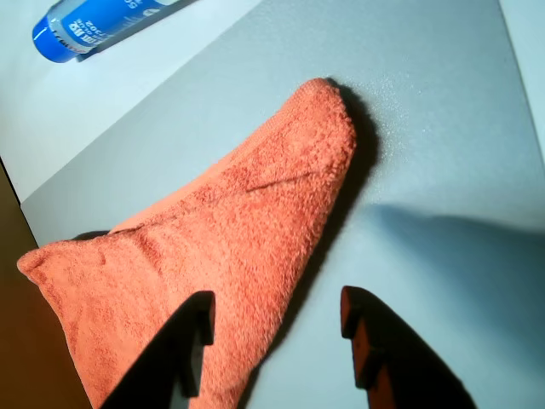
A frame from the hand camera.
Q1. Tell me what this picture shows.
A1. An orange-pink cloth lies on a grey surface in front of two black gripper fingers, with part of a blue-capped tube at the top left.

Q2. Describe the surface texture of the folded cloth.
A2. The cloth has a fuzzy, looped texture like terry towelling.

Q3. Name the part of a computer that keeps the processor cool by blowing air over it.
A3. The cooling fan

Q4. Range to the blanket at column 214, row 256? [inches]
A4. 9.4 in

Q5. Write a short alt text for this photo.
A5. A robot gripper hovers over a coral-coloured towel on a pale grey surface, with a blue and white tube nearby.

